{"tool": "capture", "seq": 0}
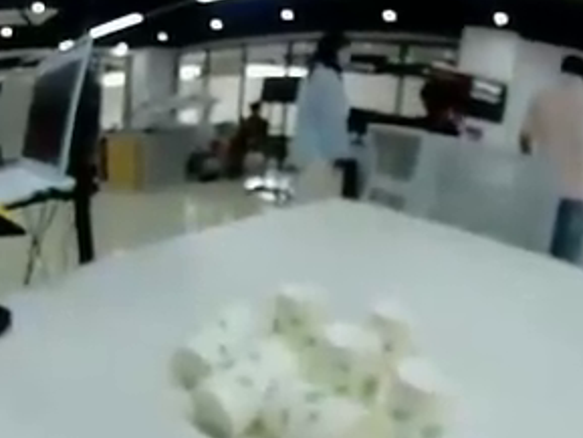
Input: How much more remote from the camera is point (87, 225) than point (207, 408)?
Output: 49.4 cm
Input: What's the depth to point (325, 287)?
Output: 65.1 cm
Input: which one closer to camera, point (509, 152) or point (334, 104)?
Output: point (509, 152)
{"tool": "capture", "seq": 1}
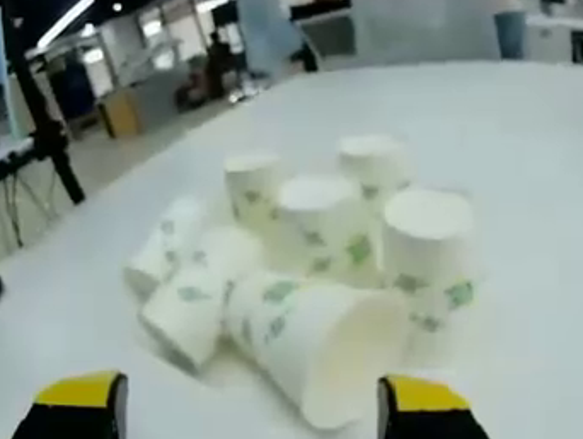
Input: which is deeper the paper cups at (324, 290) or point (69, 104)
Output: point (69, 104)
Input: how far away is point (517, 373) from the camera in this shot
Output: 16.0 cm
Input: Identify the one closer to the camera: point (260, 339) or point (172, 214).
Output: point (260, 339)
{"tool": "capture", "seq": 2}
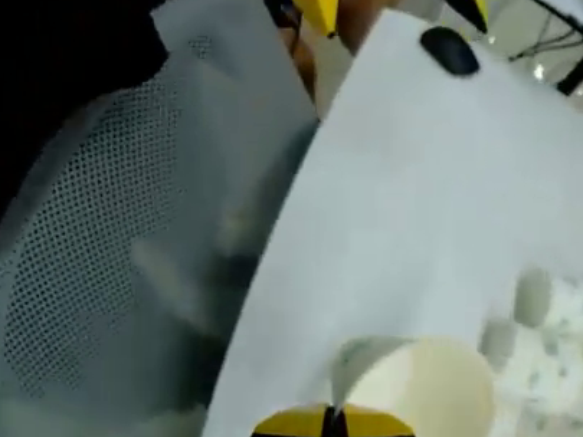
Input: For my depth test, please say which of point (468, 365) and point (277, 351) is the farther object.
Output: point (277, 351)
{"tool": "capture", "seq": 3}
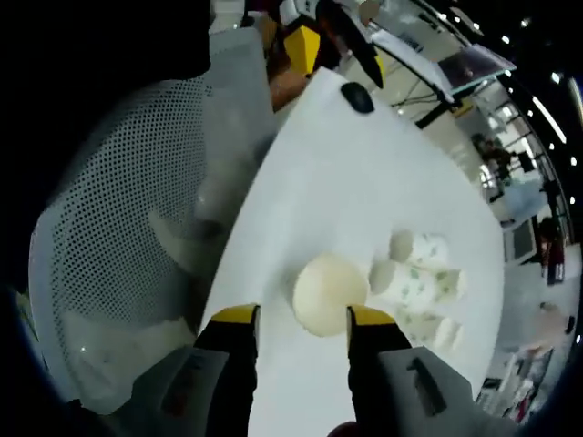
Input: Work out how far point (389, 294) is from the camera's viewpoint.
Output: 21.1 cm
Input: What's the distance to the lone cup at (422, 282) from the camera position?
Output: 21.3 cm
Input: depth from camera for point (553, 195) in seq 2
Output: 25.8 cm
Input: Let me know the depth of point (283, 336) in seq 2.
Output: 21.0 cm
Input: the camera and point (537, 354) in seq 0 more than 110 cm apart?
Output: no
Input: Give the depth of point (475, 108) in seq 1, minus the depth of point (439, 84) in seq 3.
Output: 21.7 cm
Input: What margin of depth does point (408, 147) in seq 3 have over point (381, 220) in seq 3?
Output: 9.7 cm
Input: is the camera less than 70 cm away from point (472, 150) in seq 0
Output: no
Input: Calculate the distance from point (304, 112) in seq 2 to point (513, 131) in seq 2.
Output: 25.2 cm
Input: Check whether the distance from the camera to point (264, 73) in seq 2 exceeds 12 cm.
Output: yes
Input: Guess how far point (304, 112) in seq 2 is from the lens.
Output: 27.8 cm
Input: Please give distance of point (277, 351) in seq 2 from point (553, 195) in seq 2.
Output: 34.3 cm
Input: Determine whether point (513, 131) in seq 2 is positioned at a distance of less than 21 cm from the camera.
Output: no
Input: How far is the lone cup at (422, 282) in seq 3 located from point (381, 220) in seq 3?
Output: 12.1 cm
